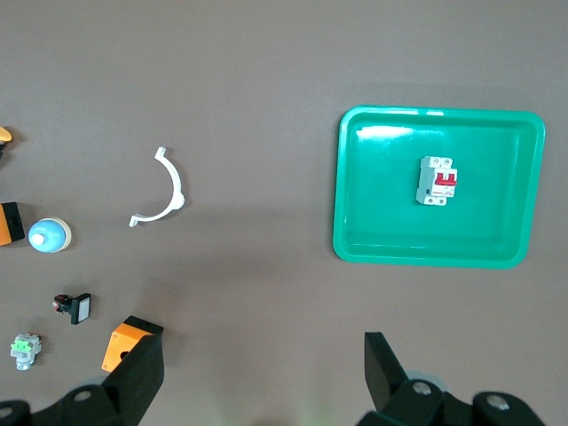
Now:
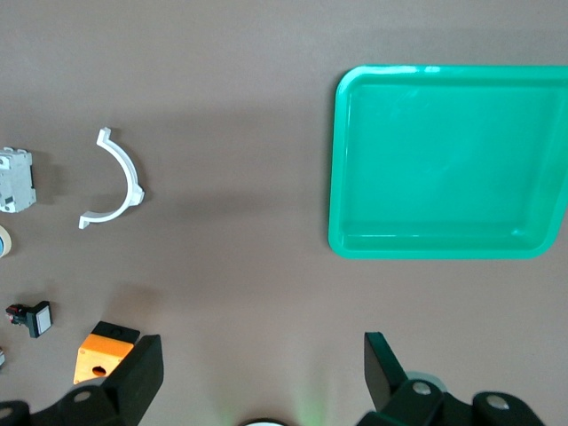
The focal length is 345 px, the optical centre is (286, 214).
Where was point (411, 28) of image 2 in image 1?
[396, 82]
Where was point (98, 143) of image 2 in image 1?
[156, 157]
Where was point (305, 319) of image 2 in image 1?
[311, 323]
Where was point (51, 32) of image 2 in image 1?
[135, 78]
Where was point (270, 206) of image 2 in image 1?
[285, 215]
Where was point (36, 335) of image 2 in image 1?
[76, 322]
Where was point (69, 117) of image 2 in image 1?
[136, 138]
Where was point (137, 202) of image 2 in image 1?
[178, 207]
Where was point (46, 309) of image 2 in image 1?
[87, 300]
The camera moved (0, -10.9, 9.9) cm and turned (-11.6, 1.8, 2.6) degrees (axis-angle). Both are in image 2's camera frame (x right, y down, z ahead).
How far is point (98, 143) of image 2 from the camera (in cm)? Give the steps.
Match in image 1: (156, 157)
Lens distortion: small
With the camera's turn undone = (156, 157) rotated by (11.6, -1.8, -2.6) degrees = (132, 87)
Shift in y = 87 - 143 = -56 px
Pixels from centre = 87 - 214 = -127 px
Depth = (focal length * move down - pixels from centre * move ahead) / shift = (345 * (-10.9) - (-127) * 9.9) / (-56) = (-3760.5 - (-1257.3)) / (-56) = -2503.2 / (-56) = 44.7 cm
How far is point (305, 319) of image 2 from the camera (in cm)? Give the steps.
Match in image 1: (311, 323)
Lens distortion: small
With the camera's turn undone = (311, 323) rotated by (11.6, -1.8, -2.6) degrees = (302, 249)
Shift in y = 249 - 319 = -70 px
Pixels from centre = 249 - 214 = 35 px
Depth = (focal length * move down - pixels from centre * move ahead) / shift = (345 * (-10.9) - 35 * 9.9) / (-70) = (-3760.5 - 346.5) / (-70) = -4107 / (-70) = 58.7 cm
